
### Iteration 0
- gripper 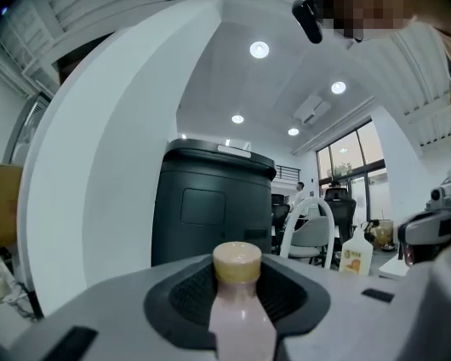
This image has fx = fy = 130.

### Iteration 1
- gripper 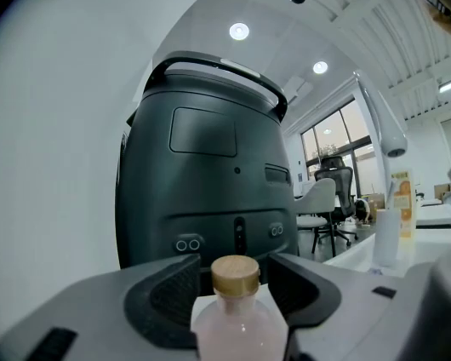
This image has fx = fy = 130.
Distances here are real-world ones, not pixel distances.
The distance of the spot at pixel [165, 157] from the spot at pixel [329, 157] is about 1.80 m.
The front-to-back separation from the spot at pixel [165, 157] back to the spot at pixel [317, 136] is 4.74 m.
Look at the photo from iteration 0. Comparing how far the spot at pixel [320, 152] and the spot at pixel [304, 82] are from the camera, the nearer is the spot at pixel [304, 82].
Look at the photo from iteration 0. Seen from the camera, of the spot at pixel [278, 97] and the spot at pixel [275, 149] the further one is the spot at pixel [275, 149].
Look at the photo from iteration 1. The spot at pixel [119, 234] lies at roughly 0.21 m from the camera.
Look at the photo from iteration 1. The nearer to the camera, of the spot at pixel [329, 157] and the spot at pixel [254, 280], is the spot at pixel [254, 280].
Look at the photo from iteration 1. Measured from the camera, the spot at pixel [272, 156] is 0.36 m away.
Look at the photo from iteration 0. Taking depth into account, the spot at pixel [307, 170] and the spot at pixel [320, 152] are 1.15 m apart.
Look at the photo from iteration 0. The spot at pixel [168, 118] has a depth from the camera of 0.36 m.
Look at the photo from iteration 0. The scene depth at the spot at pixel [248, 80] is 3.60 m.
